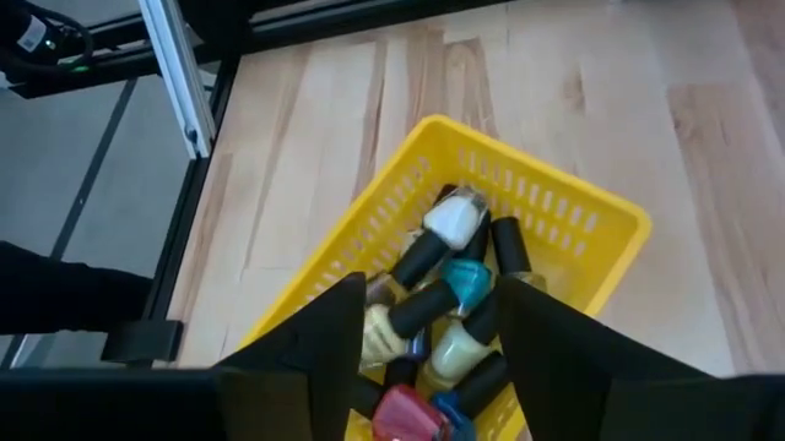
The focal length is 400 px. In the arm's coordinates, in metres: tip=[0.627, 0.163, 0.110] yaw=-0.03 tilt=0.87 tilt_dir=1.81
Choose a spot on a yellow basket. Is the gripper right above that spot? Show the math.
Yellow basket: at (586, 228)
Where the gripper would land: (472, 344)
Gap right in the image ≈ 0.057 m
Gap up in the image ≈ 0.046 m
Image right, in the arm's axes = (cos(yaw), sin(yaw)) = (cos(-0.03), sin(-0.03)) = (1.000, -0.030)
Image up, in the arm's axes = (-sin(yaw), cos(yaw)) = (0.030, 1.000)
Move = gap right × image right + gap up × image up = 0.057 × (1.000, -0.030) + 0.046 × (0.030, 1.000) = (0.058, 0.044) m
Target = tip + move = (0.627, 0.163) + (0.058, 0.044) = (0.685, 0.207) m
Length of the move = √(0.058² + 0.044²) = 0.073 m
Lined up (within 0.02 m)? 0.073 ≥ 0.02, so no
